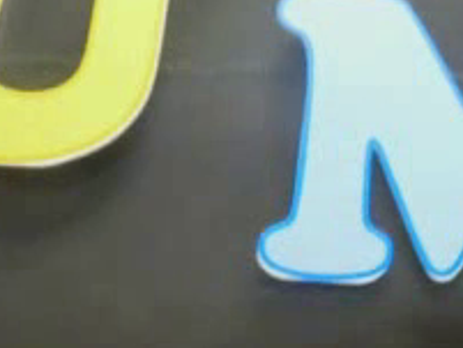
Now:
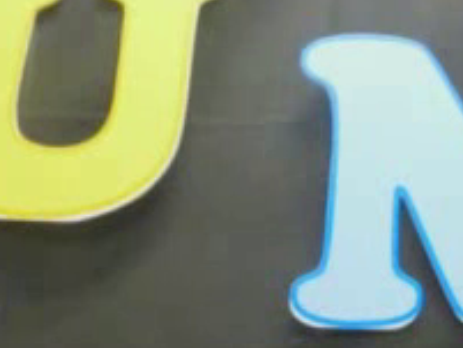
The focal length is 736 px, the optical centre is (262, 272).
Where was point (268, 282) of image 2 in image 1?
[236, 232]
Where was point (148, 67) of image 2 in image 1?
[123, 14]
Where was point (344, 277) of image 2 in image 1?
[313, 229]
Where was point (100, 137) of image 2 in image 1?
[72, 82]
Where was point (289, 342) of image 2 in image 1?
[255, 294]
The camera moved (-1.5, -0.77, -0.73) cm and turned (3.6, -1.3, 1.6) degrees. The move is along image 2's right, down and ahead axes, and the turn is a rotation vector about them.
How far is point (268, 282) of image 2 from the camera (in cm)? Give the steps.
In image 1: (236, 232)
Lens distortion: too large to triangulate
Estimated depth ≈ 73.4 cm
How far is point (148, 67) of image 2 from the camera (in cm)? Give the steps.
In image 1: (123, 14)
Lens distortion: too large to triangulate
Estimated depth ≈ 74.8 cm
